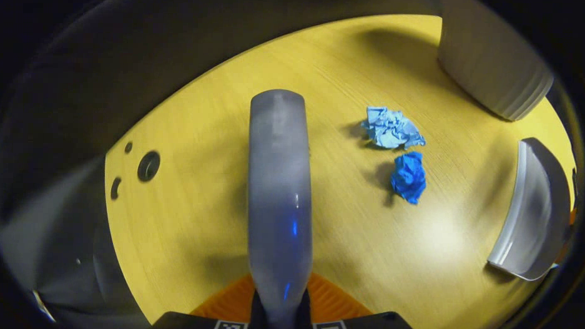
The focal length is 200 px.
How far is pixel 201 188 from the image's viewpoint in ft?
0.67

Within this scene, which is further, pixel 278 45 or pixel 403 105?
pixel 278 45

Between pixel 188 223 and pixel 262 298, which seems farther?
pixel 188 223

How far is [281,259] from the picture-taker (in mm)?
93

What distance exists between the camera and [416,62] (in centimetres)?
21.4

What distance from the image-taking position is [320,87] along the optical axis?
225 mm

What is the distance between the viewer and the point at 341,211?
0.554ft

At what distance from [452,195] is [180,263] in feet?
1.01

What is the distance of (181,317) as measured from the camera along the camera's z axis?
0.173ft

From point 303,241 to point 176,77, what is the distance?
1.102ft

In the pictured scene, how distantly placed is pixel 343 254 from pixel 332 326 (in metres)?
0.10

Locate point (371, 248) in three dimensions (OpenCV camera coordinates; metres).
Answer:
(0.071, 0.081, 0.151)

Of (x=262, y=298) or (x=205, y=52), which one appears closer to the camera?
(x=262, y=298)

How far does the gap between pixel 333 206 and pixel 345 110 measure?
117 mm

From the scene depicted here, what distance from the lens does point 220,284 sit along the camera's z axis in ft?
0.53

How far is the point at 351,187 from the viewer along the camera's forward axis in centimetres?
17.5

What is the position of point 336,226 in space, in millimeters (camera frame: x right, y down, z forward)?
(39, 61, 165)
